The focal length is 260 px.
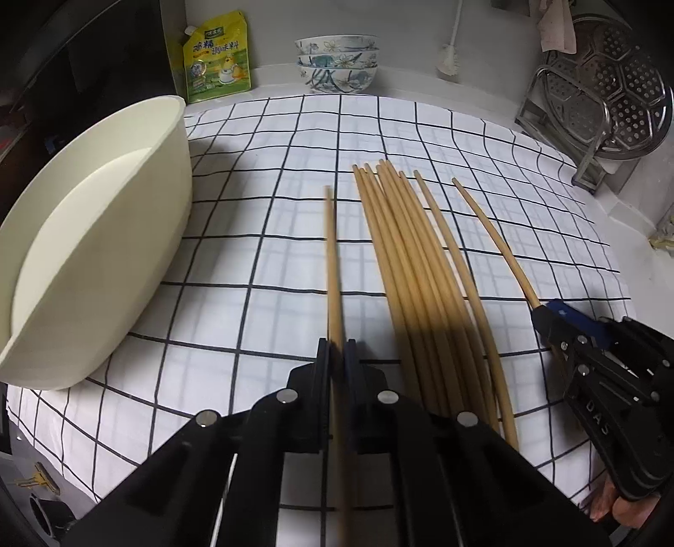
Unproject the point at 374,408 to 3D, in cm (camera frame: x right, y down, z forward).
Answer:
(1.2, 4.1, 7.6)

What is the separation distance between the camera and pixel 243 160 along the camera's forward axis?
0.704 ft

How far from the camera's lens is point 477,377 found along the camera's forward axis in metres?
0.120

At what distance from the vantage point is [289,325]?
0.135 metres

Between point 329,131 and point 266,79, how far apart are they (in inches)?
10.36

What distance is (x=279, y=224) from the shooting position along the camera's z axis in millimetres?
172

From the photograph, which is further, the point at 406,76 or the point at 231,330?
the point at 406,76

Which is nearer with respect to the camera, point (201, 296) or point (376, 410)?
point (376, 410)

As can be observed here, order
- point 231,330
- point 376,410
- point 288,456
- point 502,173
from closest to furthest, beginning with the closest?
point 376,410
point 288,456
point 231,330
point 502,173

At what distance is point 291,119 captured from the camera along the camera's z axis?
0.834 ft

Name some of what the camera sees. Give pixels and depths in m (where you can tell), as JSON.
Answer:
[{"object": "yellow pouch", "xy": [217, 59]}, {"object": "black-and-white checked cloth", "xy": [261, 261], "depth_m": 0.156}, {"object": "steel steamer rack", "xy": [603, 93]}, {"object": "cream basin", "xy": [105, 253]}]

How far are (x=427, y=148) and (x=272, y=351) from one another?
0.254m

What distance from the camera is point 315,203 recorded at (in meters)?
0.185

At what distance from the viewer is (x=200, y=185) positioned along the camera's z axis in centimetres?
19.6

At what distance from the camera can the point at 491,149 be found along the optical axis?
0.258m

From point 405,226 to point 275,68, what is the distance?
0.417 meters

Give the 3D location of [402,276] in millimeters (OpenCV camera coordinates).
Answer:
(39, -3, 152)

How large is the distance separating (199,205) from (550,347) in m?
0.289
